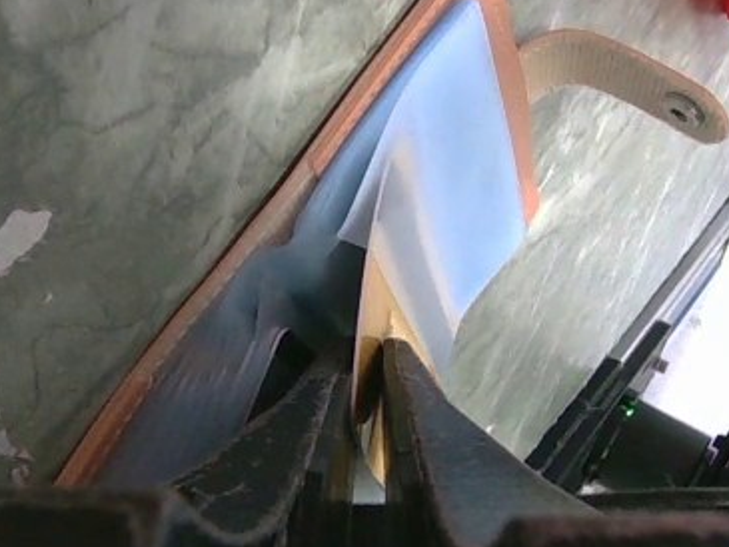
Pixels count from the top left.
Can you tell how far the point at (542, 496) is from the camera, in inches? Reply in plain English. The z-distance from the camera to the point at (542, 496) is 3.1 inches.
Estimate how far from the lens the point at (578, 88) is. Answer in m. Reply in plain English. Along the camera's viewing axis, the point at (578, 88) is 0.229 metres out.
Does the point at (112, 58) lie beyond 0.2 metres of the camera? No
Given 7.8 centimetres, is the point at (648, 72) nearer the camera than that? No
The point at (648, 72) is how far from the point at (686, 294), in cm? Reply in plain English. The direct distance between the point at (686, 294) and the point at (648, 72) works out to 49.6 centimetres.
